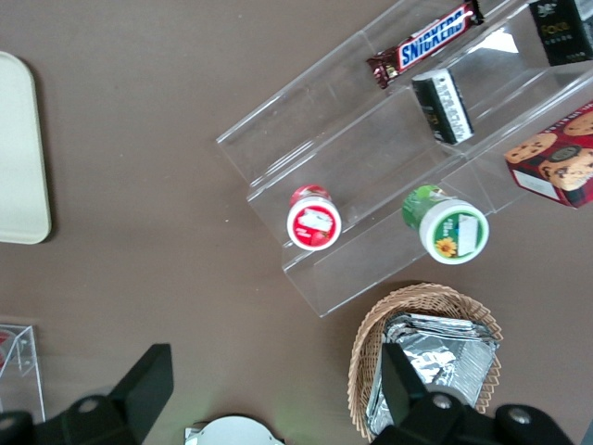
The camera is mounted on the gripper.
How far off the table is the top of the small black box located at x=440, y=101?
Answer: 14.4 cm
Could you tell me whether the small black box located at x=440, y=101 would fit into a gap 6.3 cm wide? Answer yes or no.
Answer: Yes
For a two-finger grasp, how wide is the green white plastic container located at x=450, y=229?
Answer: 5.0 cm
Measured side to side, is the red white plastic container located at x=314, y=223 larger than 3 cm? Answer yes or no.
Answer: Yes
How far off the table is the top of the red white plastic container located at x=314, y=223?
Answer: 17.2 cm
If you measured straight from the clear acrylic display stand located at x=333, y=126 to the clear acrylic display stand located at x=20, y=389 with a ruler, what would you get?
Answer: 70.6 cm
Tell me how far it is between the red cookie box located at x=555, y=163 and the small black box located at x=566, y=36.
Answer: 15.1 cm
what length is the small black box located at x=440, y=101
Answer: 8.0 cm
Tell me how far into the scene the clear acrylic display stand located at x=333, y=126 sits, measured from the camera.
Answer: 50.0 cm
